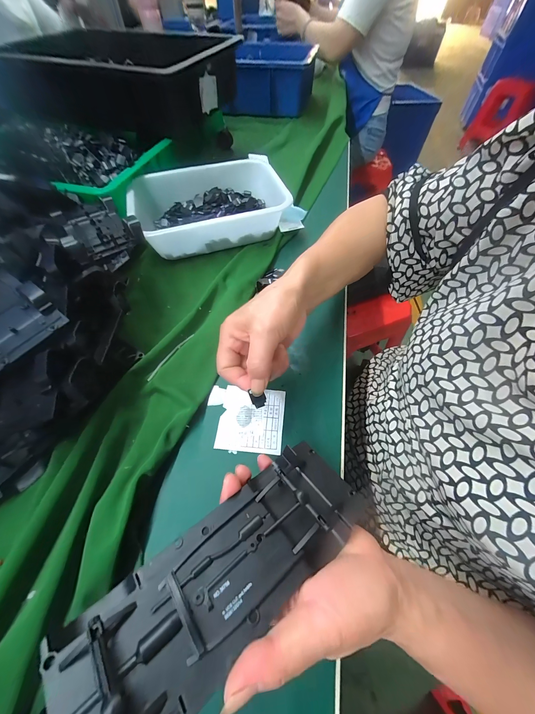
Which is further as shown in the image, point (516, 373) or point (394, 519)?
point (394, 519)

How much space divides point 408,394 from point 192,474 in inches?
8.93

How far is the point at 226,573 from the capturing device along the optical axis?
0.508ft

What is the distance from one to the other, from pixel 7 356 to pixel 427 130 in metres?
2.11

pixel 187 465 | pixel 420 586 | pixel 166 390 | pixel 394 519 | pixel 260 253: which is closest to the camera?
pixel 420 586

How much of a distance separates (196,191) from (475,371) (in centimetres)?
51.1

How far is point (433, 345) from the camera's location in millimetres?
233

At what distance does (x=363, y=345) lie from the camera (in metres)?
0.75

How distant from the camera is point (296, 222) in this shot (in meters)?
0.43

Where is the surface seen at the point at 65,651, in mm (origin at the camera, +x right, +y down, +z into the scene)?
(-101, 147, 125)

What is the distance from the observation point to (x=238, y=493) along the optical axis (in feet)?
0.62

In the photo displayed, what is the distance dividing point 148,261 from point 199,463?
0.33 m

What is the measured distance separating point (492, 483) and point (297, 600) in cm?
15.9

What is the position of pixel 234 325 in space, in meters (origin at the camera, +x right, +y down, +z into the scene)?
(-0.030, -0.028, 0.228)

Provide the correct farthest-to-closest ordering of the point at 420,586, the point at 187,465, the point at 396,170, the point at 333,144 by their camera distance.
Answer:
1. the point at 396,170
2. the point at 333,144
3. the point at 187,465
4. the point at 420,586

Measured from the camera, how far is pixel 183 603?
0.14 meters

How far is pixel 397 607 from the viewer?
15.1 centimetres

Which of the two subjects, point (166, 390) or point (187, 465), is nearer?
point (187, 465)

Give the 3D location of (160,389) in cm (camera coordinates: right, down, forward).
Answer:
(-11.7, 3.6, 27.6)

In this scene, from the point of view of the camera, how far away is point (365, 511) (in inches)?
13.56

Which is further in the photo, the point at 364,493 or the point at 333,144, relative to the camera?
the point at 333,144

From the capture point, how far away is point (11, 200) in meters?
0.33

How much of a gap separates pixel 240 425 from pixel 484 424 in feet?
0.68
